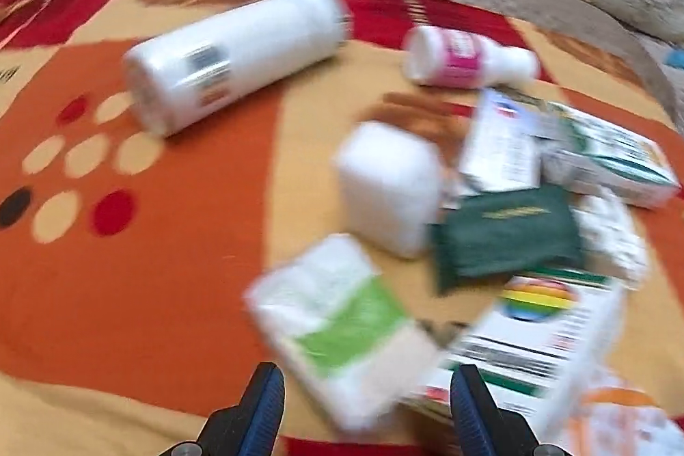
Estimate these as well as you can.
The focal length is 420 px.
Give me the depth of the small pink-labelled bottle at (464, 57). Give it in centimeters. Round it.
It's about 32 cm away.
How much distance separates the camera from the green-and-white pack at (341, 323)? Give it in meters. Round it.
That's 0.19 m.
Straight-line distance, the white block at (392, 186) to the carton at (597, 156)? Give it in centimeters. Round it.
The distance is about 16 cm.
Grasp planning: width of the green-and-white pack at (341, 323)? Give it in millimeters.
Just about 81 mm.
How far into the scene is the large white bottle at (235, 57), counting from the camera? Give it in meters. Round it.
Depth: 0.25 m.
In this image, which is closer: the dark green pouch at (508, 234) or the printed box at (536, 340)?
The printed box.
